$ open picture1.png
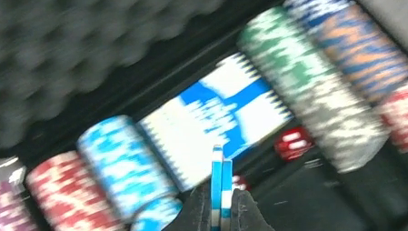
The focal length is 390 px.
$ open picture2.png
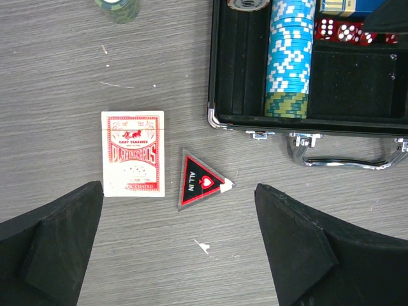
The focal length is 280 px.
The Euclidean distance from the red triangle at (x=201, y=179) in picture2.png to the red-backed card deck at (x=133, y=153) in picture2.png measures 79 millimeters.
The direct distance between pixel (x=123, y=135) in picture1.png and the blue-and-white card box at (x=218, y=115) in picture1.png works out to 70 millimeters.
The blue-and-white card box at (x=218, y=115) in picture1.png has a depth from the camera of 293 millimeters.
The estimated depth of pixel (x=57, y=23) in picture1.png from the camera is 251 millimeters.
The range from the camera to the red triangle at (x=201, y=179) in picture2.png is 302 millimeters.
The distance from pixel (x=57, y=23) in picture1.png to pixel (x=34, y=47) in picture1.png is 21 millimeters.
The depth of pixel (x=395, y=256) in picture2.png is 55 millimeters.
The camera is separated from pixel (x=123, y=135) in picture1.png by 281 millimeters.
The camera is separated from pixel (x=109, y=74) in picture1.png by 299 millimeters.
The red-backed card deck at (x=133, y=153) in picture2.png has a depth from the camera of 284 millimeters.
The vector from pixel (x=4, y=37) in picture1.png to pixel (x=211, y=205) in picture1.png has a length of 182 millimeters.
